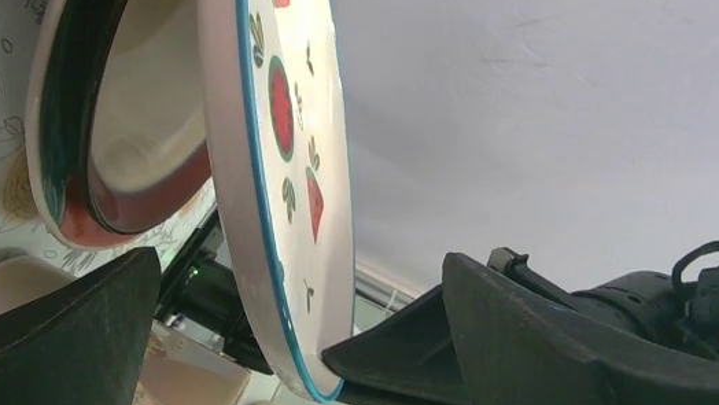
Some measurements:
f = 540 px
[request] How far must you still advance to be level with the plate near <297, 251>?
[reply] Moving straight along its axis, the tool tip reaches the level of the plate near <297, 251> after 3.3 cm.
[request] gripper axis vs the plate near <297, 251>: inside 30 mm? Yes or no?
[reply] no
